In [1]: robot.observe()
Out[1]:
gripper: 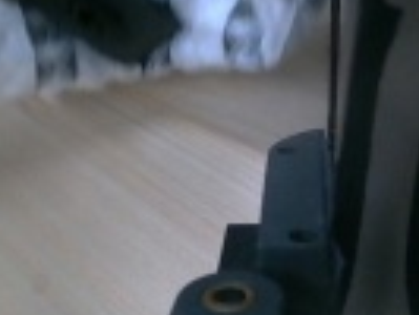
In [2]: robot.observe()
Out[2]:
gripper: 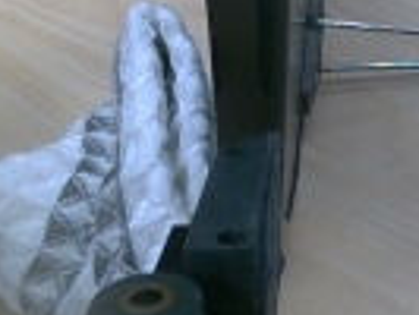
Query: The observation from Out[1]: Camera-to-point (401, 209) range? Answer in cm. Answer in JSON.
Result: {"answer_cm": 7.2}
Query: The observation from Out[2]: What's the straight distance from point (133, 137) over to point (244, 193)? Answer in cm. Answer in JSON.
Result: {"answer_cm": 8.7}
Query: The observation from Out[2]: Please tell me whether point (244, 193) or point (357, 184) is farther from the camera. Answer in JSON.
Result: {"answer": "point (357, 184)"}
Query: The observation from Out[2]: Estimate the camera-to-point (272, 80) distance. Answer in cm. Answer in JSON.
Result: {"answer_cm": 10.8}
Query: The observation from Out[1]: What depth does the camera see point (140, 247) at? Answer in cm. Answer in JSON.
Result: {"answer_cm": 21.1}
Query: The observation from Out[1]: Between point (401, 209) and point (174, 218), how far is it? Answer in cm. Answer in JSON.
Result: {"answer_cm": 14.5}
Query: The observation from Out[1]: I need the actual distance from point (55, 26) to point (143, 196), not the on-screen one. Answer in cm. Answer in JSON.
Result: {"answer_cm": 5.8}
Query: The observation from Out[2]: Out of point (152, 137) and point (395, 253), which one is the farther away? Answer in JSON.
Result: {"answer": "point (395, 253)"}
